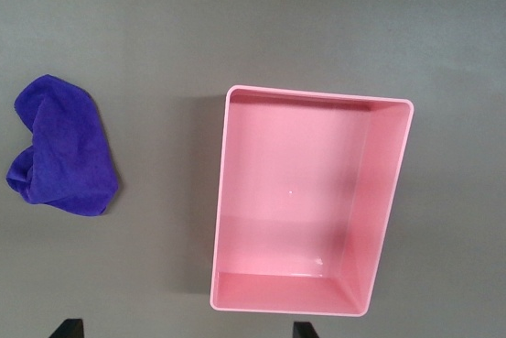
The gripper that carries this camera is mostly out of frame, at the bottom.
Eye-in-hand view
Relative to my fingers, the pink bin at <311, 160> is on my right.
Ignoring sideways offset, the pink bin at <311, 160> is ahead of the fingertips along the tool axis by 40.8 centimeters.
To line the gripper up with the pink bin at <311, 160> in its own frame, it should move 16.7 centimeters right and 7.4 centimeters up.
